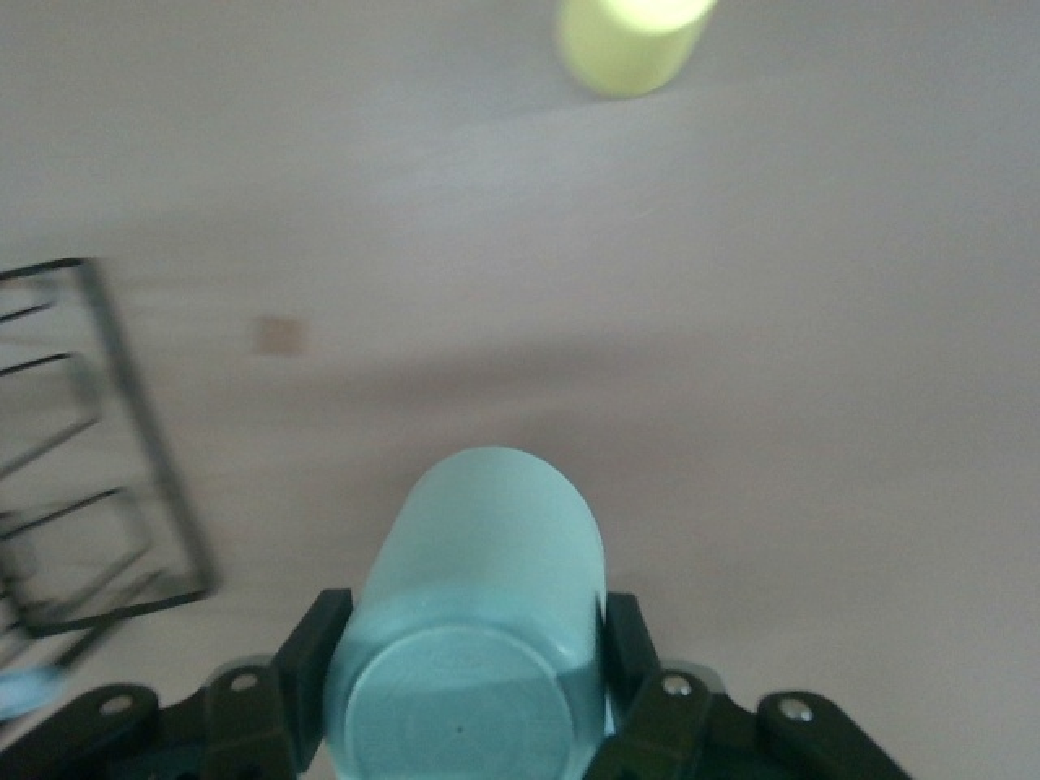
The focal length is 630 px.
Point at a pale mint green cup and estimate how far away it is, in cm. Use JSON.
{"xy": [463, 678], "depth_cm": 12.2}
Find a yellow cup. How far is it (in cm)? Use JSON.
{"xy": [626, 47], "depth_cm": 29.8}
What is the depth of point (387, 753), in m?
0.124
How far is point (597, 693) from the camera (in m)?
0.127
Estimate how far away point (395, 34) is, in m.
0.350
